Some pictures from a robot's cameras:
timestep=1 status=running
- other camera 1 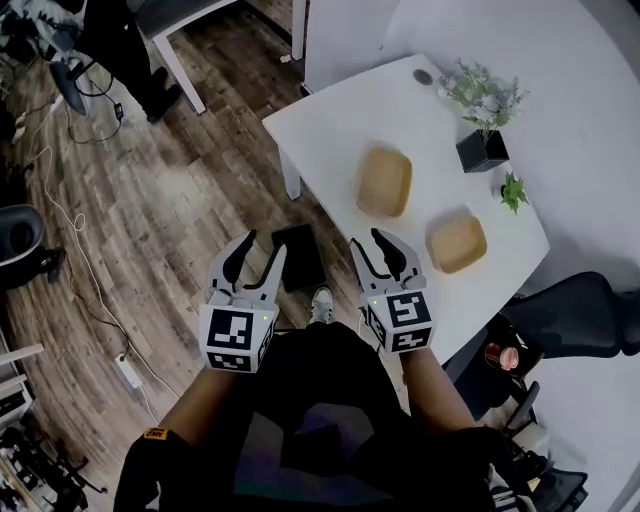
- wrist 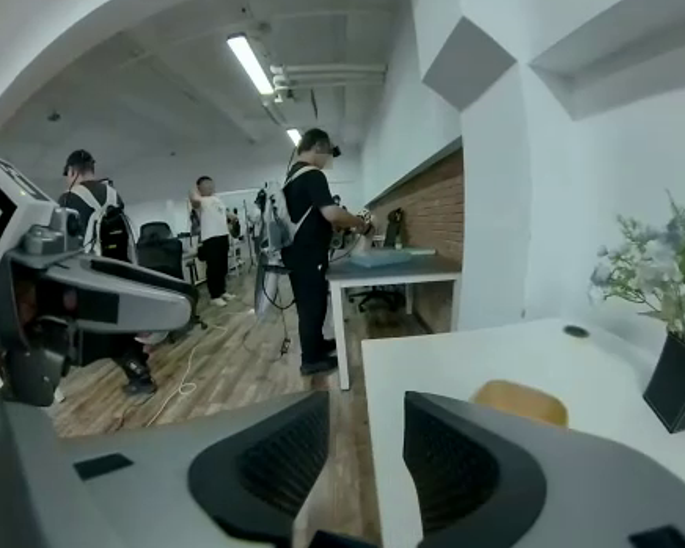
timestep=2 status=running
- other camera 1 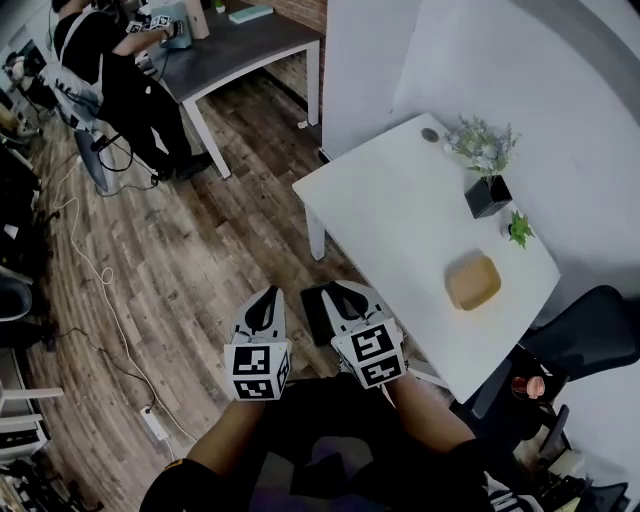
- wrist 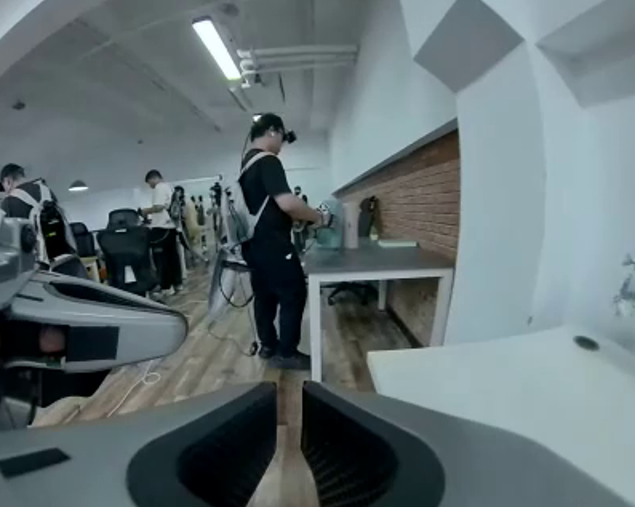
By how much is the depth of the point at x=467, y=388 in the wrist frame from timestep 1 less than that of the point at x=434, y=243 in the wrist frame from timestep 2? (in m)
1.18 metres.

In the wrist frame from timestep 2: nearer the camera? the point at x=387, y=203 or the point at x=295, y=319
The point at x=295, y=319.

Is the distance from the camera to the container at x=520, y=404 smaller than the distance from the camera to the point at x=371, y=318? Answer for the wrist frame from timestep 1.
Yes.

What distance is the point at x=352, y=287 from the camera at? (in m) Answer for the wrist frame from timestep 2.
2.89 metres.

